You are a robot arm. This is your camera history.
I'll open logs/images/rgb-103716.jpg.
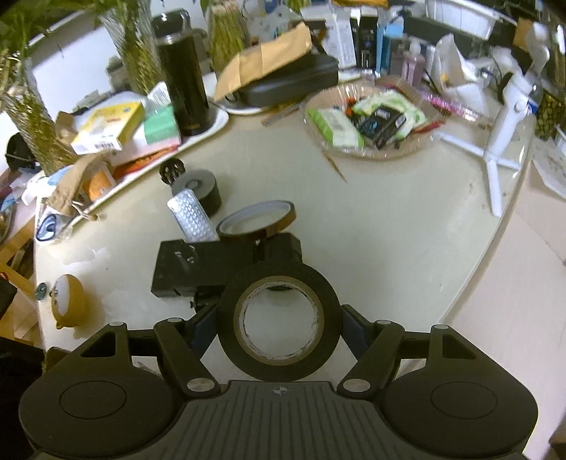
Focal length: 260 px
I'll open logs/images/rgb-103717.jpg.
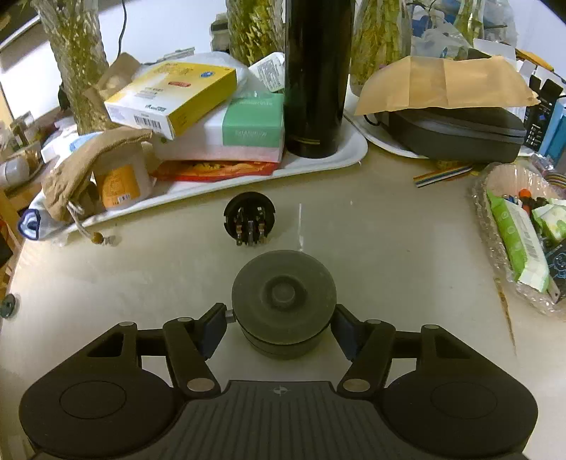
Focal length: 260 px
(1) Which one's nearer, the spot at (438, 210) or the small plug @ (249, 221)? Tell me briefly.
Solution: The small plug @ (249, 221), I think.
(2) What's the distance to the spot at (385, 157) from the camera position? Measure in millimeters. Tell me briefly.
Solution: 289 millimeters.
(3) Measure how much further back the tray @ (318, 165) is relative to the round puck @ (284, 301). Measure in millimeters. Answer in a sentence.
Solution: The tray @ (318, 165) sits 106 millimeters further back.
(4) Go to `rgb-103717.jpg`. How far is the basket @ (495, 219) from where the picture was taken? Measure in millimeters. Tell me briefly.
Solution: 199 millimeters.
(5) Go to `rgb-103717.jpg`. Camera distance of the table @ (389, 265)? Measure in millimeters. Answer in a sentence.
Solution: That's 198 millimeters.
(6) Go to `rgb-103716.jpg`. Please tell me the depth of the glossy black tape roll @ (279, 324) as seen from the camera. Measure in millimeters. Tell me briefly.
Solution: Looks like 250 millimeters.
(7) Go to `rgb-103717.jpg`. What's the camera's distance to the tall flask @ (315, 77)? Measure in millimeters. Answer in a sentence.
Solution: That's 211 millimeters.
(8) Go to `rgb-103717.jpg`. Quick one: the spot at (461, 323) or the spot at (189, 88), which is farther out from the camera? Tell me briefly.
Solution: Looks like the spot at (189, 88).
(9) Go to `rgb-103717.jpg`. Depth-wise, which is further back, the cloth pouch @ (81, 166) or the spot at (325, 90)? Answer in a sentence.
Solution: I'd go with the spot at (325, 90).
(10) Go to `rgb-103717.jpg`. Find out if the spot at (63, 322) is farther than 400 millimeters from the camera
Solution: no
